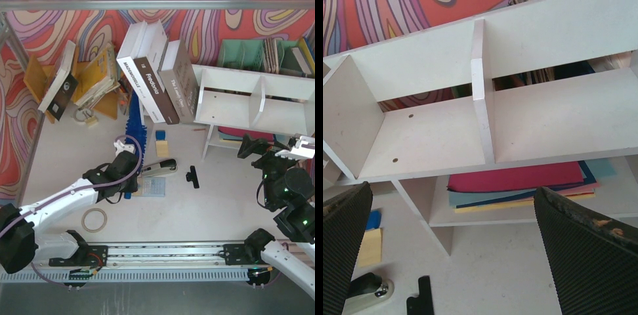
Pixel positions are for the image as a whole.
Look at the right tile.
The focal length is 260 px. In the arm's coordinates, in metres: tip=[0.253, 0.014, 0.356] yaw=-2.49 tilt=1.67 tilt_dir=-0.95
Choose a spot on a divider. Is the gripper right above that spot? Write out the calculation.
Divider: at (481, 98)
Spot straight below the gripper: (488, 267)
Error right in the image ≈ 0.021 m (measured in the arm's xy plane; from this camera angle, the point appears left of the landing spot)
Error up in the image ≈ 0.112 m
Image right, in the arm's axes = (cos(yaw), sin(yaw)) = (cos(-2.49), sin(-2.49)) = (-0.795, -0.606)
Image up, in the arm's axes = (-sin(yaw), cos(yaw)) = (0.606, -0.795)
Move = error right · image right + error up · image up = 0.021 · (-0.795, -0.606) + 0.112 · (0.606, -0.795) = (0.051, -0.102) m
Target = tip + move = (0.253, 0.014) + (0.051, -0.102) = (0.304, -0.088) m
Length of the move = √(0.051² + (-0.102)²) = 0.114 m
Lined up (within 0.02 m)? 0.114 ≥ 0.02, so no
